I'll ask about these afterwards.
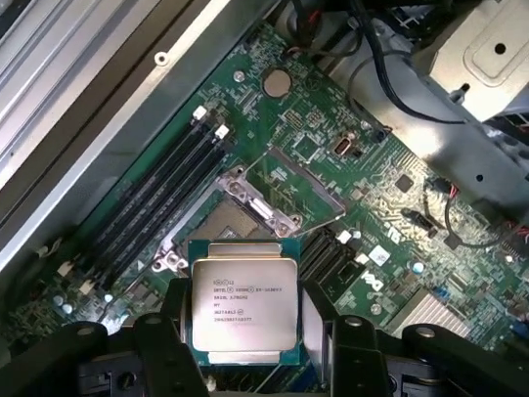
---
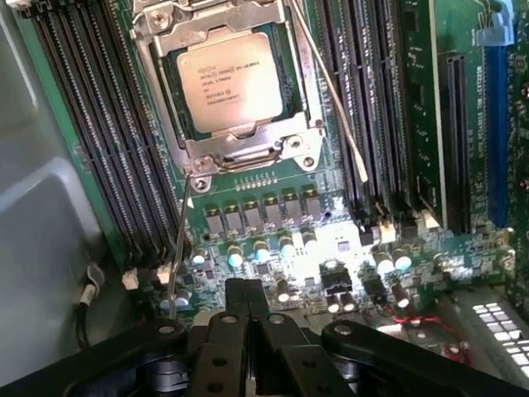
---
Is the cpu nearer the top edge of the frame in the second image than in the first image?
yes
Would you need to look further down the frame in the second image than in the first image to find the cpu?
no
